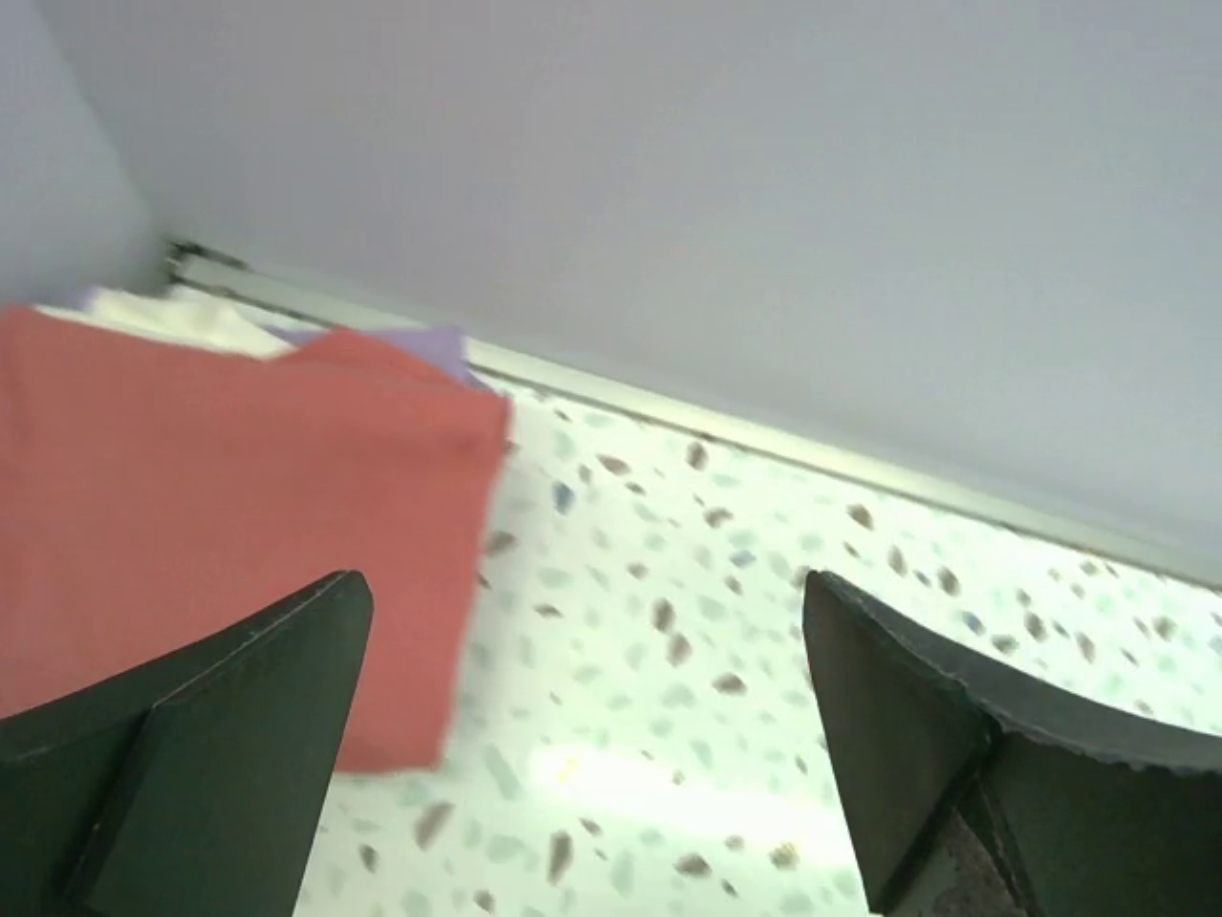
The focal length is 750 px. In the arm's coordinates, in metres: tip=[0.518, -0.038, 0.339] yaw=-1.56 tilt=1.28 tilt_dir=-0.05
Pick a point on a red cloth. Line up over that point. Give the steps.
Red cloth: at (184, 486)
Going straight down, the gripper lands at: (505, 733)
Gap right in the picture ≈ -0.170 m
Gap up in the picture ≈ 0.106 m
Picture right, in the arm's axes = (cos(yaw), sin(yaw)) = (cos(-1.56), sin(-1.56)) = (0.011, -1.000)
Picture up, in the arm's axes = (-sin(yaw), cos(yaw)) = (1.000, 0.011)
Move = gap right · picture right + gap up · picture up = -0.170 · (0.011, -1.000) + 0.106 · (1.000, 0.011) = (0.104, 0.171) m
New position = tip + move = (0.518, -0.038) + (0.104, 0.171) = (0.622, 0.133) m
Length of the move = √(0.104² + 0.171²) = 0.200 m
Lined up before the move (within 0.02 m)? 0.200 ≥ 0.02, so no
